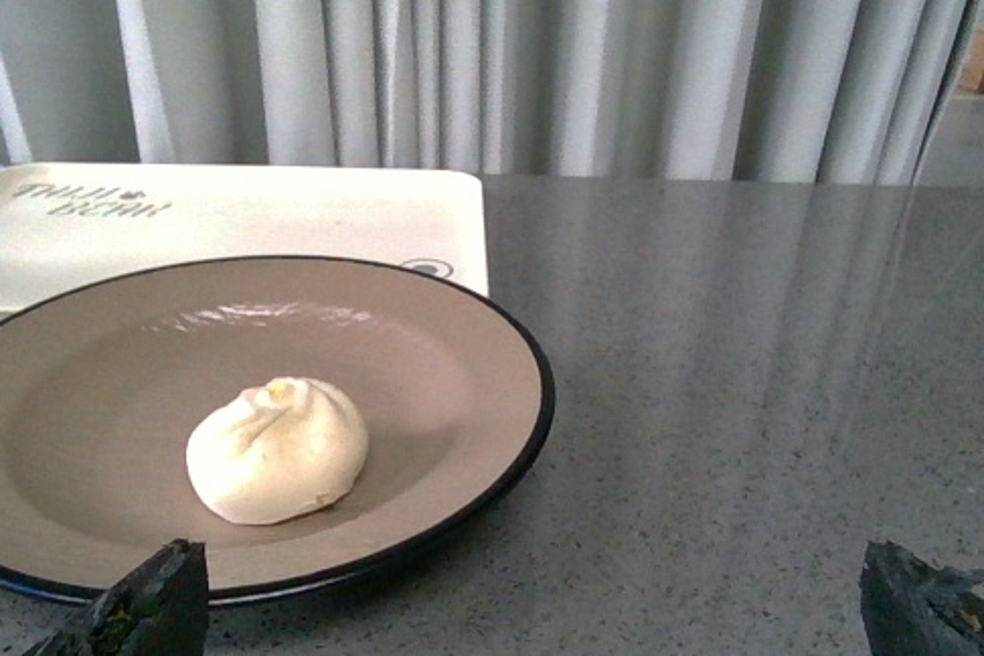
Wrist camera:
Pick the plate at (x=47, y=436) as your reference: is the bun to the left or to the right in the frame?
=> right
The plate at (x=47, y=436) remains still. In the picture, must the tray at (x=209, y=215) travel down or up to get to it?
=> down
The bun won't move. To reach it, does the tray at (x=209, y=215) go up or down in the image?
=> down
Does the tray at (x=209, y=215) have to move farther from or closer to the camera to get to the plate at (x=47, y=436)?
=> closer
